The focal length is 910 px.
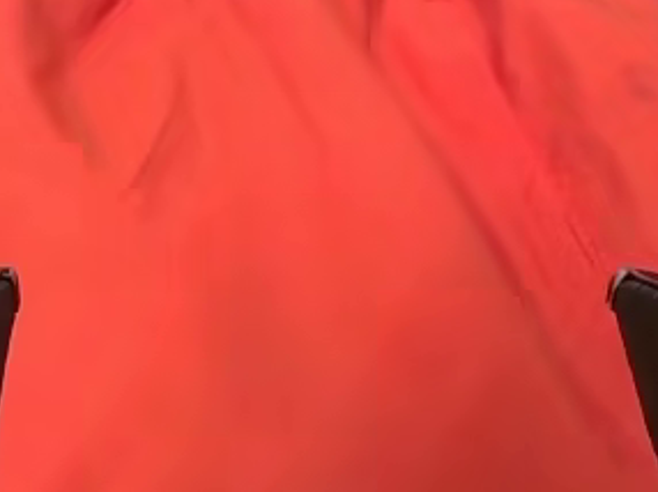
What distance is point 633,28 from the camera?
23.3cm

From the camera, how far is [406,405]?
184 mm

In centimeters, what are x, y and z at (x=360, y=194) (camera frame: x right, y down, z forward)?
(0.6, -1.2, 20.7)

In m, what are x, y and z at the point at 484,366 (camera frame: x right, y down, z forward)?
(0.031, 0.024, 0.187)

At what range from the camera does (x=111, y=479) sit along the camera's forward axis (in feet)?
0.57

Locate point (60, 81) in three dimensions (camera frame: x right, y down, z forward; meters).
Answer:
(-0.067, -0.041, 0.219)

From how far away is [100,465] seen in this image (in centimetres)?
17.5

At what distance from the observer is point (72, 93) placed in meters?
0.22

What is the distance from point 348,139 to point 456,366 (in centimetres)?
6.1

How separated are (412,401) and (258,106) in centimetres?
8.2

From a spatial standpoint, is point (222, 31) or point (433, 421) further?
point (222, 31)

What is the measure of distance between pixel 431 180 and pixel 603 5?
0.07 metres

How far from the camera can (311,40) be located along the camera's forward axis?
0.752 feet

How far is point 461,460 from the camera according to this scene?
0.18m

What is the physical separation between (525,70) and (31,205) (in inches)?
4.91

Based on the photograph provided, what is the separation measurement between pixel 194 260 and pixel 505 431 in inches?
2.89

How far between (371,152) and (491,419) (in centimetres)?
6.7

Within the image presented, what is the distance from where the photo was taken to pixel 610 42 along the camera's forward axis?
23.2cm

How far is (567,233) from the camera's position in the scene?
0.21 metres
